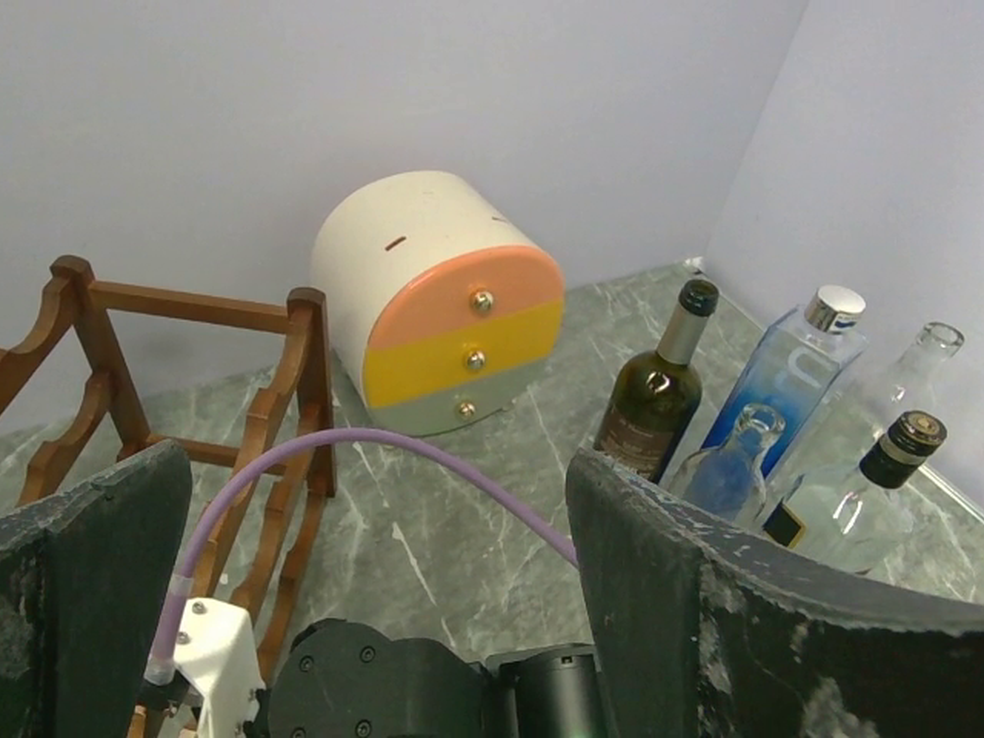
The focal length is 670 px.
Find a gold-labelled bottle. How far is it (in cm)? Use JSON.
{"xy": [657, 385], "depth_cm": 56.9}
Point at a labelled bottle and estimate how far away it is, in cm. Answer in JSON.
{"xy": [811, 346], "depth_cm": 49.7}
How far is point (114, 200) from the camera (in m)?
0.648
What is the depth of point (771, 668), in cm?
6.8
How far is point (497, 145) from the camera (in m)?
0.777
